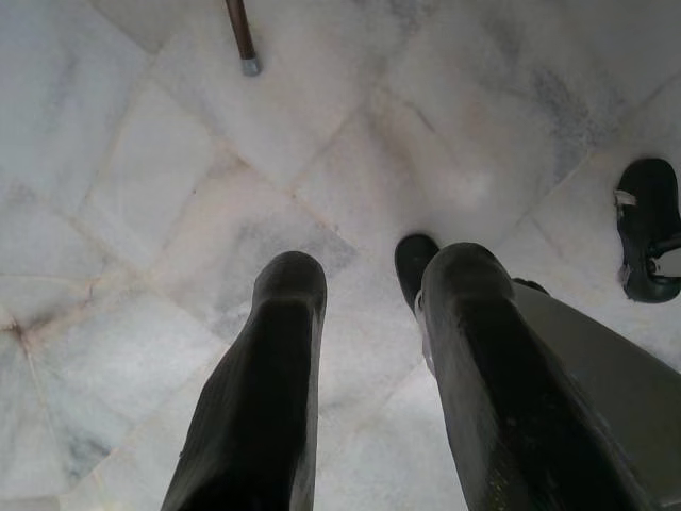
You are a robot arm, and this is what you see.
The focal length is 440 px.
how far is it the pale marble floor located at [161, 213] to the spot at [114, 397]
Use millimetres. 307 mm
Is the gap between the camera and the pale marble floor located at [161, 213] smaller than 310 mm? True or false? false
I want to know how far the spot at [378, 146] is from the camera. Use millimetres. 589 mm
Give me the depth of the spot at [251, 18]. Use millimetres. 583 mm
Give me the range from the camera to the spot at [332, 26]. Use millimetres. 577 mm
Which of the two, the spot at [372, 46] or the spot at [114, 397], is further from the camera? the spot at [114, 397]
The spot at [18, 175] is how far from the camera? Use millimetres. 640 mm
